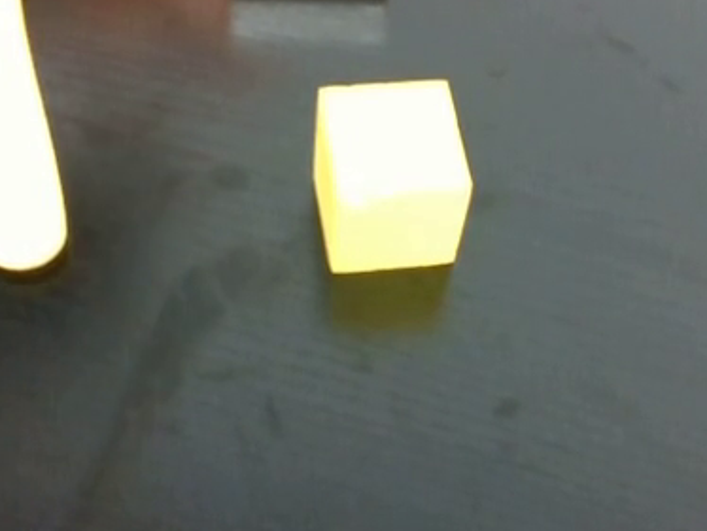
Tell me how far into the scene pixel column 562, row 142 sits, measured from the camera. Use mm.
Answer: 353 millimetres
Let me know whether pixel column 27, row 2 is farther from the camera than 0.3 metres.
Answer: Yep
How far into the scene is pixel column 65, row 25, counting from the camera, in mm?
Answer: 359 millimetres
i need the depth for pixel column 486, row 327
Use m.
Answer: 0.314 metres
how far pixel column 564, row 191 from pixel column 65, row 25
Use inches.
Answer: 6.3 inches
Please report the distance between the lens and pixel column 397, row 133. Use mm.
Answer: 301 millimetres
